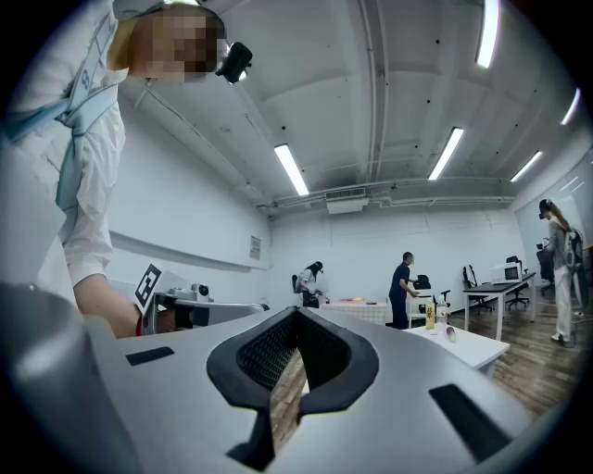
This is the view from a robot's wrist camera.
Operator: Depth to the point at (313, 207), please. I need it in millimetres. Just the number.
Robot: 3807
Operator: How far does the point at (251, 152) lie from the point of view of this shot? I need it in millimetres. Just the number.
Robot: 2166
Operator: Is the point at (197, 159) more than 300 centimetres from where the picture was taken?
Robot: no
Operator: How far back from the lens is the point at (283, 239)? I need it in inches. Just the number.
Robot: 150.5
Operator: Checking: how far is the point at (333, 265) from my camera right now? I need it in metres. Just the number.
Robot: 3.259
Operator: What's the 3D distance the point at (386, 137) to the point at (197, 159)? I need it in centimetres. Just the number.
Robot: 339.3
